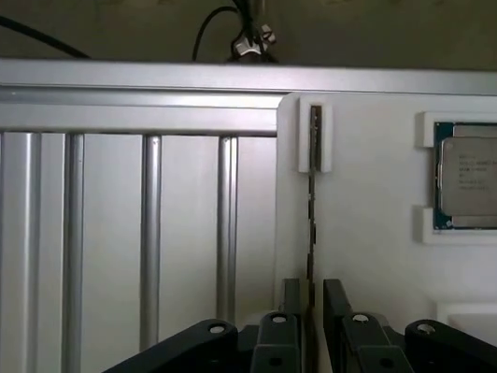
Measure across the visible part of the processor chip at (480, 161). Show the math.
True size ≈ 5.0 cm
Edge pixels: (479, 228), (481, 123)
Size in the image = √((481 − 479)² + (228 − 123)²) = 105 px
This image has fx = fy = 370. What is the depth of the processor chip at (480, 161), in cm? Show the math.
Distance from the camera = focal length × true size ÷ size in the image = 370 × 5.0 ÷ 105 = 17.6 cm
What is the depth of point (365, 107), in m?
0.187
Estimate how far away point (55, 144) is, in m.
0.189
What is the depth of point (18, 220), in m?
0.187
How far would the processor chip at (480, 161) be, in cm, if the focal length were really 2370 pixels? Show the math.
Distance from the camera = focal length × true size ÷ size in the image = 2370 × 5.0 ÷ 105 = 112.9 cm
